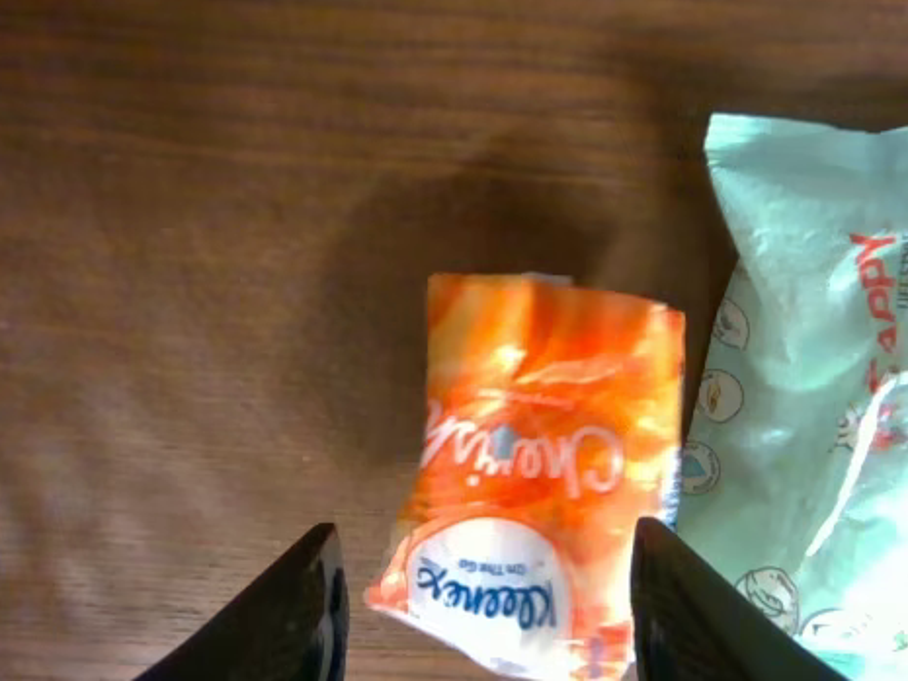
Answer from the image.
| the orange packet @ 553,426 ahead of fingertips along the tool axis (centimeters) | 2.1 |
